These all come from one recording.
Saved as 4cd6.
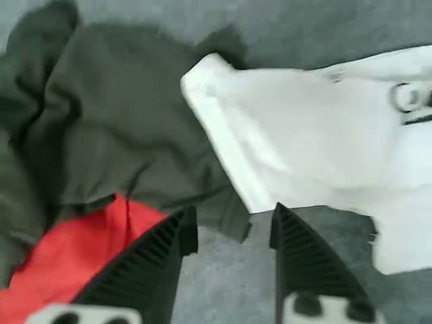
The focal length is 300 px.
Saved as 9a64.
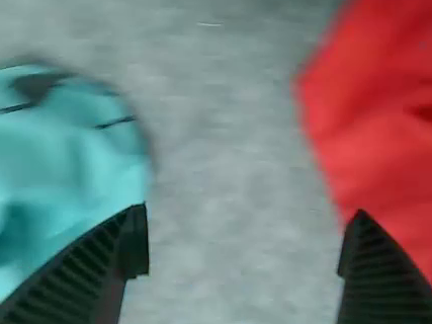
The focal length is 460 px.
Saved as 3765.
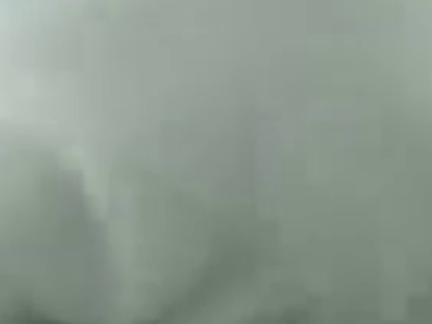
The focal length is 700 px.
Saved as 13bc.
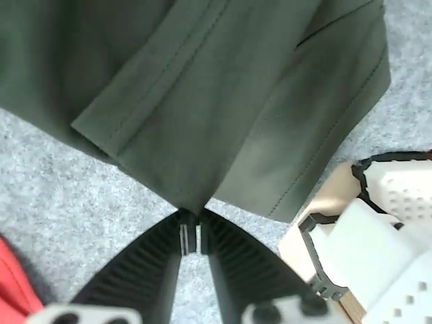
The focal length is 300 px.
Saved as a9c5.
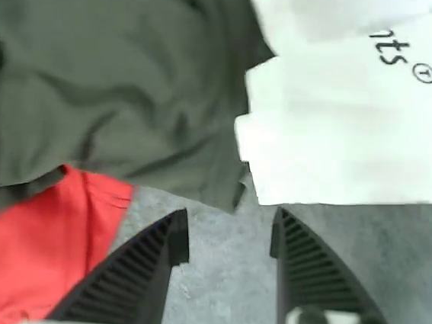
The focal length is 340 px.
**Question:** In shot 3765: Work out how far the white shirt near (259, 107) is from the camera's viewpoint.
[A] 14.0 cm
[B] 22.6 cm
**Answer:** [A]

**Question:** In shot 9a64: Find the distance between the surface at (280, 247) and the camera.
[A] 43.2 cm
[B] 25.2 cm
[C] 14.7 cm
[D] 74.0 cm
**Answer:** [B]

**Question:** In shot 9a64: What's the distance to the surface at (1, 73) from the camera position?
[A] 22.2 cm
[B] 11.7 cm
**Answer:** [A]

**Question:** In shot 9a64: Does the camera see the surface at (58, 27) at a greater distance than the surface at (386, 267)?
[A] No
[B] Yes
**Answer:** [B]

